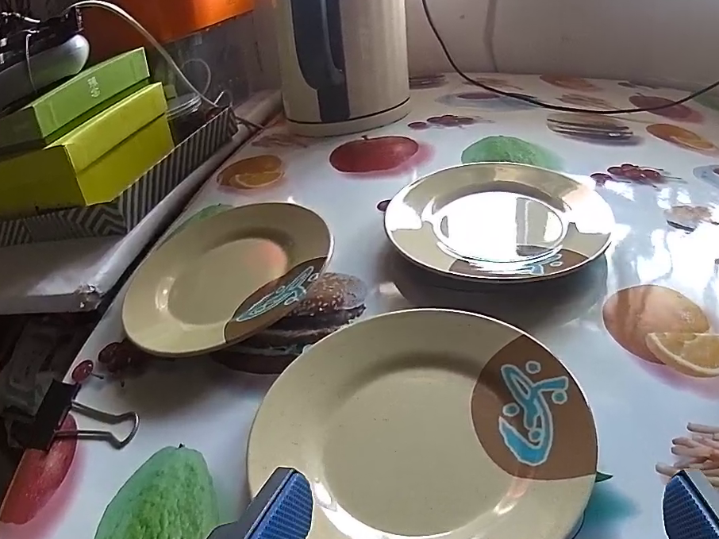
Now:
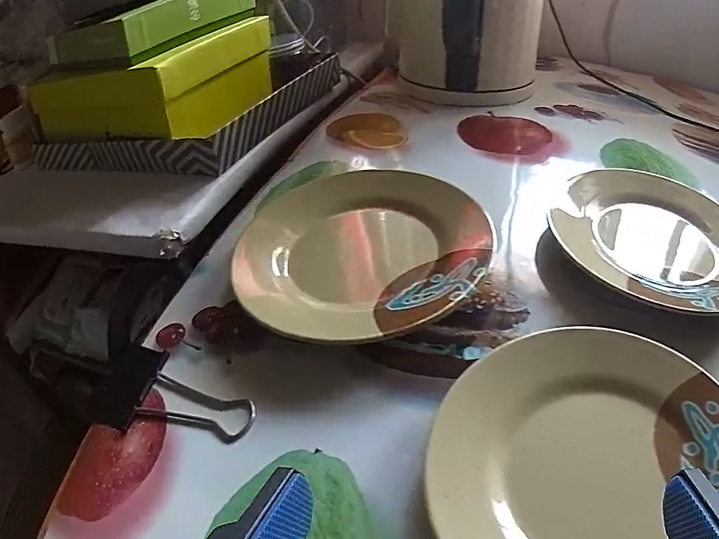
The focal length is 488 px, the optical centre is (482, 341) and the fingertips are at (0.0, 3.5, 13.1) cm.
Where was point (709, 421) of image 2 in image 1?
[530, 380]
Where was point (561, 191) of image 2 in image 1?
[405, 194]
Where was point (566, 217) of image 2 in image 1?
[404, 216]
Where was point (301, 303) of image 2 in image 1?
[175, 328]
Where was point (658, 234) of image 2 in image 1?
[501, 216]
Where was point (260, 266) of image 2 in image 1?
[145, 303]
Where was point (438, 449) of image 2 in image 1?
[260, 435]
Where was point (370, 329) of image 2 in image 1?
[217, 339]
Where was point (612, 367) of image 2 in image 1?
[429, 344]
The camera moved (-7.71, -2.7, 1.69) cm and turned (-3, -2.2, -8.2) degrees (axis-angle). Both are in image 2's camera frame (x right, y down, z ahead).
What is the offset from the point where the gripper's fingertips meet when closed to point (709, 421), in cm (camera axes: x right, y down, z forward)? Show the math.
In image 1: (530, 380)
Lens distortion: too large to triangulate
Estimated depth ≈ 20.7 cm
Right of the camera ≈ 10.5 cm
Down from the camera ≈ 3.7 cm
From the fingertips = (right, down, depth) − fingertips = (10.5, 3.7, 20.7) − (0.0, 3.5, 13.1) = (10.5, 0.2, 7.6) cm
Between the fingers? no
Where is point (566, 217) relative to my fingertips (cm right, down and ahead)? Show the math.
In image 1: (404, 216)
Lens distortion: small
Corrected for the turn = (404, 216) rotated by (3, 2.2, 8.2) degrees = (443, 180)
Parallax in x = 443 − 566 = -123 px
Pixels from centre = 443 − 482 = -39 px
Depth = (focal length × move right − pixels from centre × move ahead) / parallax = (488 × (-7.71) − (-39) × 1.69) / (-123) = (-3762.48 − (-65.91)) / (-123) = -3696.57 / (-123) = 30.1 cm
Right of the camera ≈ 5.3 cm
Down from the camera ≈ -7.9 cm
From the fingertips = (right, down, depth) − fingertips = (5.3, -7.9, 30.1) − (0.0, 3.5, 13.1) = (5.3, -11.4, 17.0) cm
Between the fingers? no
